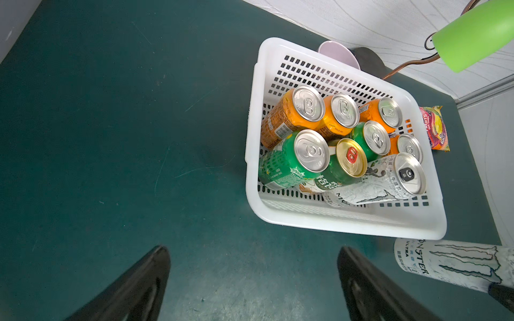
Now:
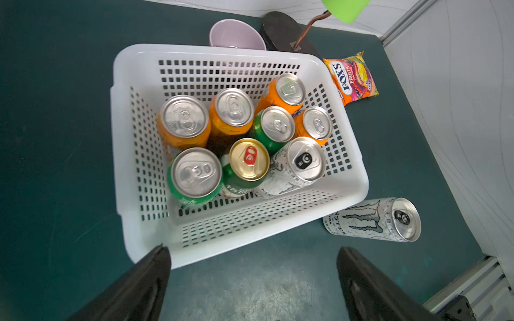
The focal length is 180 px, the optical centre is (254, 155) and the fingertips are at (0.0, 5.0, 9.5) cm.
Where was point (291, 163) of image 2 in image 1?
[397, 171]
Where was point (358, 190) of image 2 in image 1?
[434, 228]
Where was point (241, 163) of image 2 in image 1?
[344, 158]
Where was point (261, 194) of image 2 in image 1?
[332, 199]
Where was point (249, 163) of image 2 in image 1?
[350, 161]
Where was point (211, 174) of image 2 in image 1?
[321, 156]
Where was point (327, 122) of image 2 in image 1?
[417, 152]
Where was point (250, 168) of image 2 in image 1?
[350, 165]
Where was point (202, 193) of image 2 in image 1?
[312, 170]
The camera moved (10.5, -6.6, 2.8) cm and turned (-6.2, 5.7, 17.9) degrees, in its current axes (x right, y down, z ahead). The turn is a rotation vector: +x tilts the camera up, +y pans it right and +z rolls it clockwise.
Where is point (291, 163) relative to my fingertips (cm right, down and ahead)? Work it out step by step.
Same point in image 1: (397, 171)
Lens distortion: small
With the camera's turn undone = (397, 171) rotated by (6.2, -5.7, -17.9) degrees = (366, 112)
Parallax in x = 366 − 291 = 75 px
Pixels from centre = 366 − 254 = 112 px
Depth = (focal length × move right − pixels from centre × move ahead) / parallax = (180 × 10.5 − 112 × 2.8) / 75 = (1890 − 313.6) / 75 = 1576.4 / 75 = 21.0 cm
Right of the camera = (x − centre x) × depth / focal length = (291 − 254) × 21.0 / 180 = 4.3 cm
Down from the camera = (y − centre y) × depth / focal length = (163 − 155) × 21.0 / 180 = 0.9 cm
From the fingertips = (right, down, depth) − fingertips = (4.3, 0.9, 21.0) − (0.0, 5.0, 9.5) = (4.3, -4.1, 11.5) cm
Between the fingers? no
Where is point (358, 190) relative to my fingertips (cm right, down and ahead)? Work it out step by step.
Same point in image 1: (434, 228)
Lens distortion: small
With the camera's turn undone = (434, 228) rotated by (6.2, -5.7, -17.9) degrees = (408, 152)
Parallax in x = 408 − 358 = 50 px
Pixels from centre = 408 − 254 = 154 px
Depth = (focal length × move right − pixels from centre × move ahead) / parallax = (180 × 10.5 − 154 × 2.8) / 50 = (1890 − 431.2) / 50 = 1458.8 / 50 = 29.2 cm
Right of the camera ≈ 16.9 cm
Down from the camera ≈ 5.3 cm
From the fingertips = (right, down, depth) − fingertips = (16.9, 5.3, 29.2) − (0.0, 5.0, 9.5) = (16.9, 0.3, 19.7) cm
Between the fingers? no
